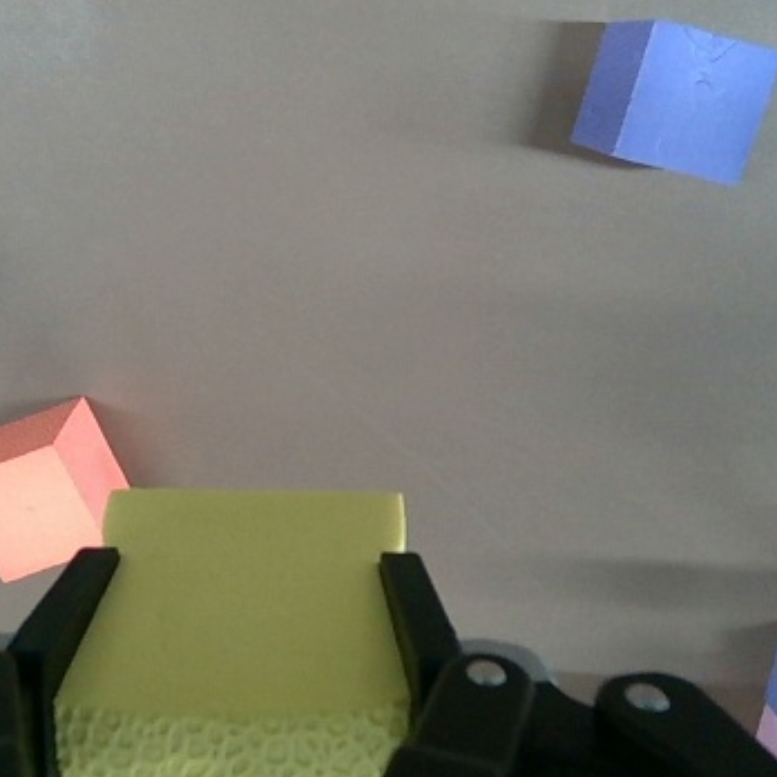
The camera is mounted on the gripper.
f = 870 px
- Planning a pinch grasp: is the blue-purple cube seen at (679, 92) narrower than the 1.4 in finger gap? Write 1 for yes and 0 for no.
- 0
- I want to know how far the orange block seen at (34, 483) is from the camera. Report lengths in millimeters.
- About 420 mm
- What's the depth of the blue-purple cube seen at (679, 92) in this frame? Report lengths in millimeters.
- About 375 mm
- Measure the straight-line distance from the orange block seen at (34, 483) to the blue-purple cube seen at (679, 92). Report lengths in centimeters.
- About 34.8 cm
